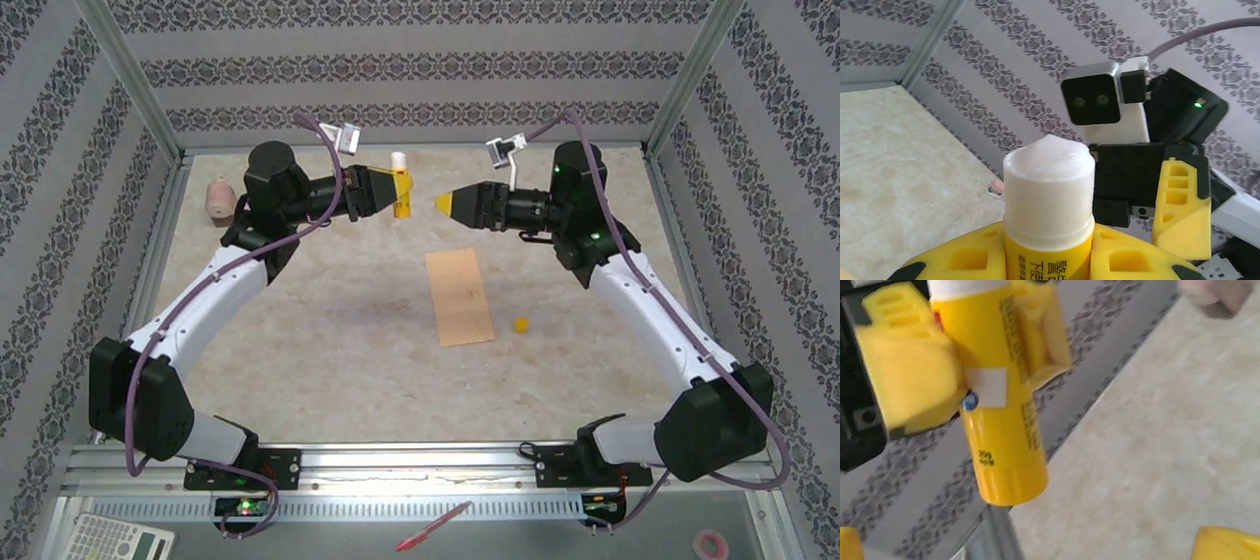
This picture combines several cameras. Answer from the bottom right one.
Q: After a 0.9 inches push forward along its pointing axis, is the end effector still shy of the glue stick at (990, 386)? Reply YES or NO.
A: YES
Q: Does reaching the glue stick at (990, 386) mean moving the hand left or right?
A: I'd say left.
